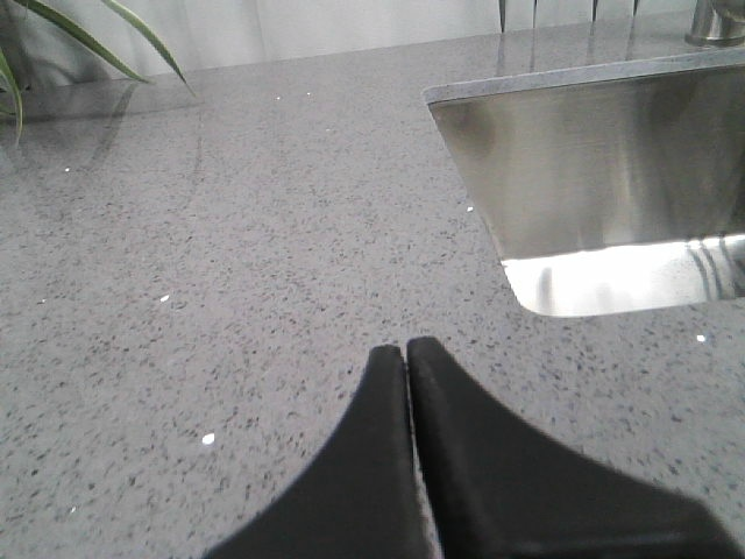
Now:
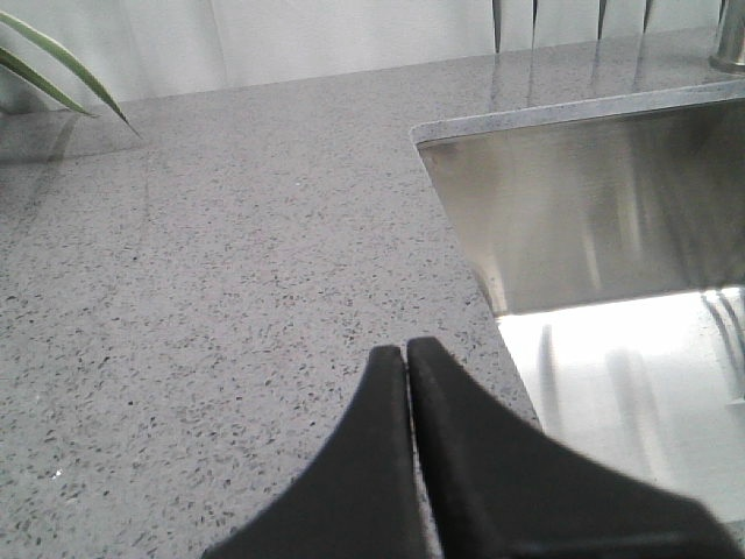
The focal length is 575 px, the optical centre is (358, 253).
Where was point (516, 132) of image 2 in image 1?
[512, 94]
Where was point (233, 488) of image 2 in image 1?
[289, 302]
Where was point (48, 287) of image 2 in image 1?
[137, 197]
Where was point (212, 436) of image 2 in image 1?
[272, 276]
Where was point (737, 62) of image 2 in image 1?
[707, 36]
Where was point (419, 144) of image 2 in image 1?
[430, 105]
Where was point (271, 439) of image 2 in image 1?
[314, 278]
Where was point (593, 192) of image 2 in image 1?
[579, 149]
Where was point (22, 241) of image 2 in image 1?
[110, 169]
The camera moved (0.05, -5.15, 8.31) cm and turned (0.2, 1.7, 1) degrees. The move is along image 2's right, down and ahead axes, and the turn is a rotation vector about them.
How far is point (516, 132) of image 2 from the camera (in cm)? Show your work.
Match in image 1: (512, 94)
Lens distortion: small
Without the rotation = (512, 94) rotated by (-0.2, -1.7, -1) degrees = (491, 95)
Disparity in y = 95 - 132 = -37 px
Pixels from centre = 95 - 253 = -158 px
Depth = (focal length * move down - pixels from centre * move ahead) / disparity = (575 * (-5.15) - (-158) * 8.31) / (-37) = (-2961.25 - (-1312.98)) / (-37) = -1648.27 / (-37) = 44.5 cm
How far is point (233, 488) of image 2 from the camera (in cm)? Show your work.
Match in image 1: (289, 302)
Lens distortion: small
Without the rotation = (289, 302) rotated by (-0.2, -1.7, -1) degrees = (272, 306)
Disparity in y = 306 - 488 = -182 px
Pixels from centre = 306 - 253 = 53 px
Depth = (focal length * move down - pixels from centre * move ahead) / disparity = (575 * (-5.15) - 53 * 8.31) / (-182) = (-2961.25 - 440.43) / (-182) = -3401.68 / (-182) = 18.7 cm
